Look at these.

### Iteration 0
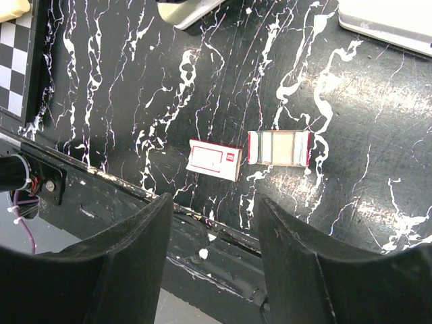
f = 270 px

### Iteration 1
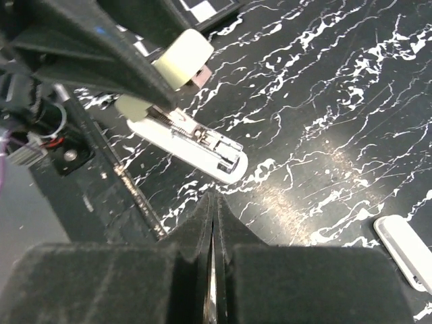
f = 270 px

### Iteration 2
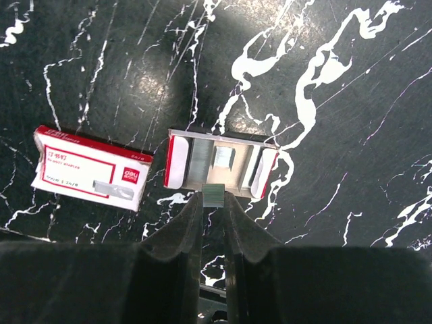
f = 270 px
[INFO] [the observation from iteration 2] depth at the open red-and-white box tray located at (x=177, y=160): 6.5 inches
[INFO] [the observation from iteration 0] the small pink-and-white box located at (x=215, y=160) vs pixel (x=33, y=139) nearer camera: the small pink-and-white box located at (x=215, y=160)
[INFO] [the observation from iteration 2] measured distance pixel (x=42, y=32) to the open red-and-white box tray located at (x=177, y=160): 3.8 inches
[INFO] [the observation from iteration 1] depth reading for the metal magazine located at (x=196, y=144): 7.9 inches
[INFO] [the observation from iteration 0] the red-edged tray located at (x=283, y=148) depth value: 11.8 inches
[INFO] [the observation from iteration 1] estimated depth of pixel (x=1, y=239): 17.1 inches
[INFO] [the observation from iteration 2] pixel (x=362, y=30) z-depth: 5.7 inches
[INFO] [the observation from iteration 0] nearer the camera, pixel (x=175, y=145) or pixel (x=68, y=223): pixel (x=175, y=145)
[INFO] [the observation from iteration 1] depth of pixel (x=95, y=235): 16.6 inches
